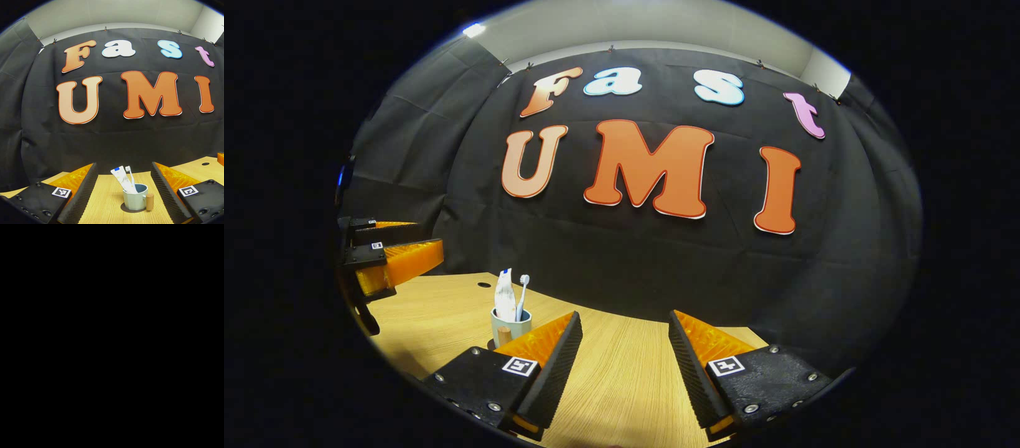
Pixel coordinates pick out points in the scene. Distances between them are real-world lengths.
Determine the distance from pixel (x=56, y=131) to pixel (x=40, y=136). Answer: The distance from pixel (x=56, y=131) to pixel (x=40, y=136) is 12.6 cm.
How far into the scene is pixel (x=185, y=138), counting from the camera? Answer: In this image, the depth of pixel (x=185, y=138) is roughly 55.6 cm.
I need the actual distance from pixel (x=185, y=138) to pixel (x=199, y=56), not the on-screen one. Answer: The distance of pixel (x=185, y=138) from pixel (x=199, y=56) is about 86.1 cm.
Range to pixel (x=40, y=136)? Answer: In this image, the depth of pixel (x=40, y=136) is roughly 59.5 cm.
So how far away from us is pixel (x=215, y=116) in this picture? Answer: Pixel (x=215, y=116) is at a depth of 53.2 cm.
